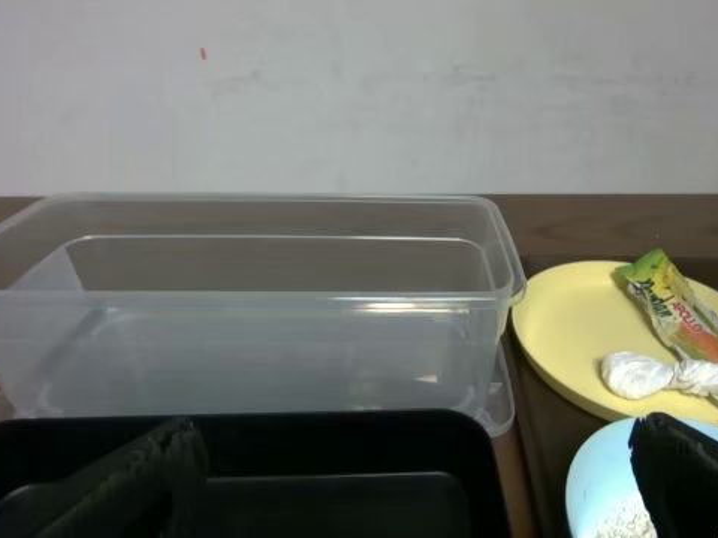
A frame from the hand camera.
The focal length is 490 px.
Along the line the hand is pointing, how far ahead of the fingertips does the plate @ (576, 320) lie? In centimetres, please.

25.8 cm

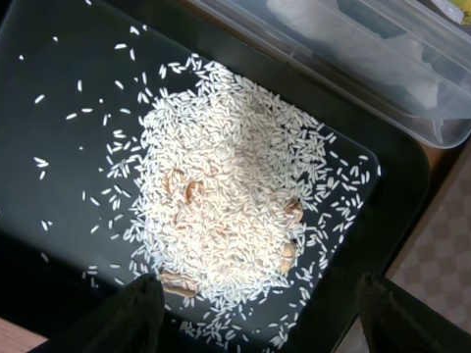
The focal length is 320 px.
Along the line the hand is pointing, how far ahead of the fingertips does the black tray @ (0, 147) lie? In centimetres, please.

11.2 cm

